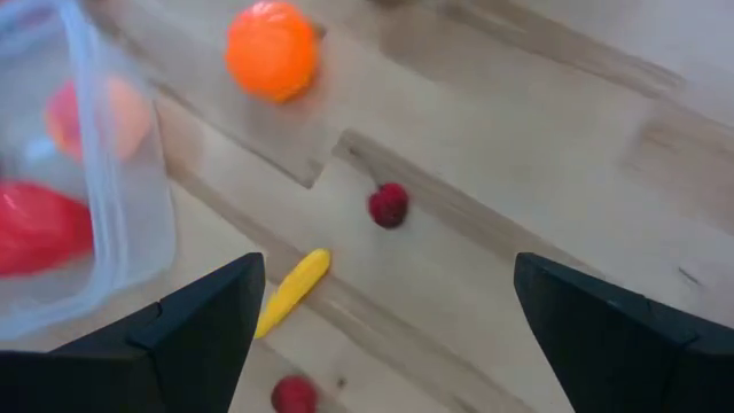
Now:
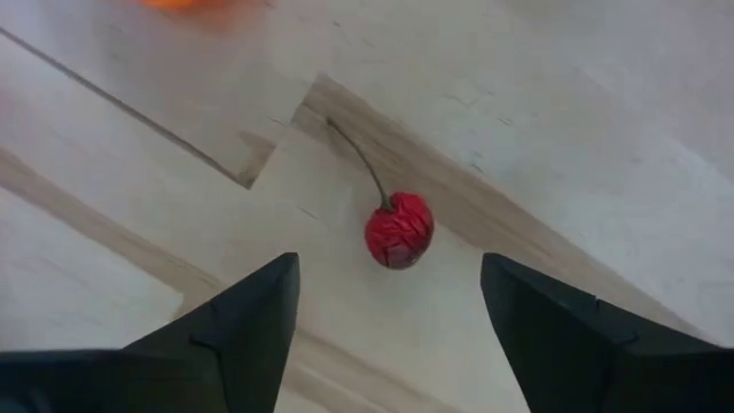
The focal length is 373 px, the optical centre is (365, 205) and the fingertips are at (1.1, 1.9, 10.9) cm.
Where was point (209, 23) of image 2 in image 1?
[295, 107]
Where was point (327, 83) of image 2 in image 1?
[351, 131]
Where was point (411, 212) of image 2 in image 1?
[391, 192]
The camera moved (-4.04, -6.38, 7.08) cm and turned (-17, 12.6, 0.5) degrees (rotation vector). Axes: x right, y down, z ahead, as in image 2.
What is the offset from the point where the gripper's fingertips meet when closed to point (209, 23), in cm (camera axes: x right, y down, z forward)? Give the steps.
In image 1: (295, 107)
Lens distortion: small
Corrected for the turn = (295, 107) rotated by (17, -12.6, -0.5) degrees = (185, -38)
Parallax in y = -38 − 23 = -61 px
Pixels from centre = -38 − 205 = -243 px
Depth = (focal length × move down − pixels from centre × move ahead) / parallax = (373 × (-6.38) − (-243) × 7.08) / (-61) = (-2379.74 − (-1720.44)) / (-61) = -659.3 / (-61) = 10.8 cm
Right of the camera = (x − centre x) × depth / focal length = (209 − 365) × 10.8 / 373 = -4.5 cm
Down from the camera = (y − centre y) × depth / focal length = (23 − 205) × 10.8 / 373 = -5.3 cm
From the fingertips = (right, down, depth) − fingertips = (-4.5, -5.3, 10.8) − (1.1, 1.9, 10.9) = (-5.6, -7.2, -0.1) cm
Between the fingers? no
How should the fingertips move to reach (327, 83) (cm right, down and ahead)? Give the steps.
In image 1: (351, 131)
Lens distortion: small
Corrected for the turn = (351, 131) rotated by (17, -12.6, -0.5) degrees = (258, 0)
Parallax in y = 0 − 83 = -83 px
Pixels from centre = 0 − 205 = -205 px
Depth = (focal length × move down − pixels from centre × move ahead) / parallax = (373 × (-6.38) − (-205) × 7.08) / (-83) = (-2379.74 − (-1451.4)) / (-83) = -928.34 / (-83) = 11.2 cm
Right of the camera = (x − centre x) × depth / focal length = (327 − 365) × 11.2 / 373 = -1.1 cm
Down from the camera = (y − centre y) × depth / focal length = (83 − 205) × 11.2 / 373 = -3.7 cm
From the fingertips = (right, down, depth) − fingertips = (-1.1, -3.7, 11.2) − (1.1, 1.9, 10.9) = (-2.2, -5.6, 0.3) cm
Between the fingers? no
